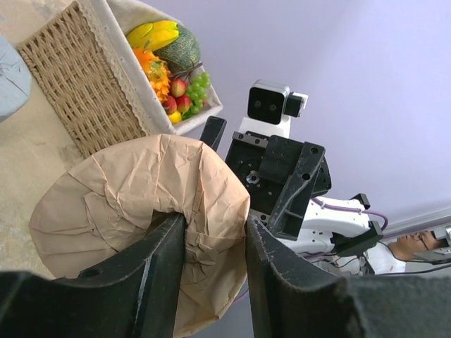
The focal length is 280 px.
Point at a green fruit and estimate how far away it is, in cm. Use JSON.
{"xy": [180, 54], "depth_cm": 61.4}
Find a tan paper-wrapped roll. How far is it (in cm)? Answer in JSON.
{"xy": [96, 211], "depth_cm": 12.5}
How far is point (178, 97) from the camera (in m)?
0.61
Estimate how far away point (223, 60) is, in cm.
77.1
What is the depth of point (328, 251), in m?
0.58
